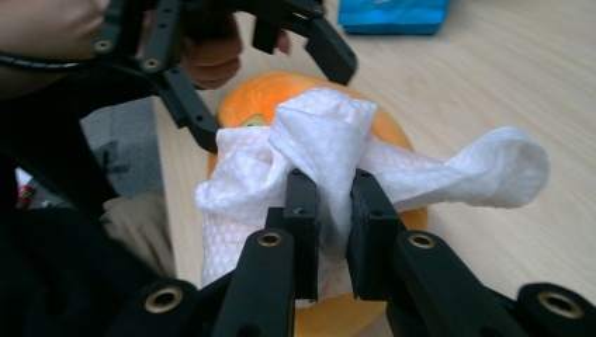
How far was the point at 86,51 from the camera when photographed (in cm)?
25.8

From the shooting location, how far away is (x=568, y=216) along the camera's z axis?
186 millimetres

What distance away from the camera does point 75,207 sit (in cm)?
42.4

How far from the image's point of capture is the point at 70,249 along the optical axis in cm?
28.1

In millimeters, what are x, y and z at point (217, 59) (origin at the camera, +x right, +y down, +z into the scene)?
(-54, -73, 206)

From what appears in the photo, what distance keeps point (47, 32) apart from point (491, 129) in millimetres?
358

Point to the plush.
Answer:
(260,98)

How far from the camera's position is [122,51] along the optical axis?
0.155 m

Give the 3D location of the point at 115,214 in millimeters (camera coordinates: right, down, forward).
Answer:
(-223, 56, 372)

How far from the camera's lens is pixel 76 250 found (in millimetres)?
283

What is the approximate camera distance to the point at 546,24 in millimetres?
304

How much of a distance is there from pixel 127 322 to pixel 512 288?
0.194 metres

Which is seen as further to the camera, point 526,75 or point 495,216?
point 526,75

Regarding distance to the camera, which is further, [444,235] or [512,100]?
[512,100]

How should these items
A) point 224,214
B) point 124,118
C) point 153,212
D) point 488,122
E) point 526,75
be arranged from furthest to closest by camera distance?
1. point 124,118
2. point 153,212
3. point 526,75
4. point 488,122
5. point 224,214

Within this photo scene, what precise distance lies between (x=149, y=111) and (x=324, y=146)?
1.636 m

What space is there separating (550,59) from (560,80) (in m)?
0.030

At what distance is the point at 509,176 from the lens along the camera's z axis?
3.49 inches

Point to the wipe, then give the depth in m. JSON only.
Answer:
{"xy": [324, 132], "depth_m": 0.082}
